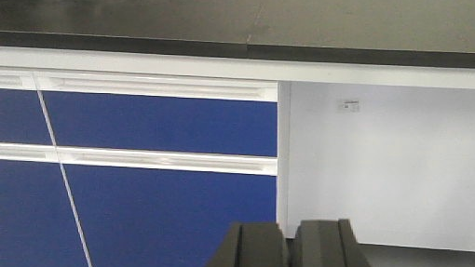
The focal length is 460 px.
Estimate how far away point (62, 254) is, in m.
0.94
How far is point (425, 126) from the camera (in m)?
1.08
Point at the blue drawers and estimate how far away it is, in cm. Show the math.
Position in the image: (158, 124)
Endpoints: (50, 118), (276, 129)
Size in pixels = sqrt((276 - 50)**2 + (129 - 118)**2) = 226 px
True size ~ 38.5 cm
Depth = focal length * true size / size in pixels = 460 * 38.5 / 226 = 78.4 cm
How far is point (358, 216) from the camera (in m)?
1.24
